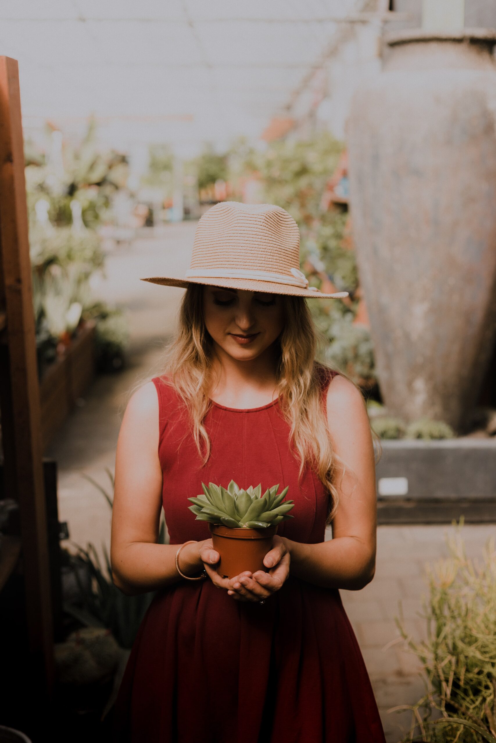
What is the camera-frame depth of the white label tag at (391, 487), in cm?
388.3
